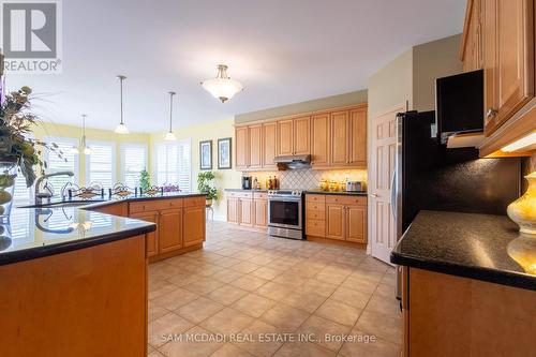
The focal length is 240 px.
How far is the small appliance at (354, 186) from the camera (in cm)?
429.3
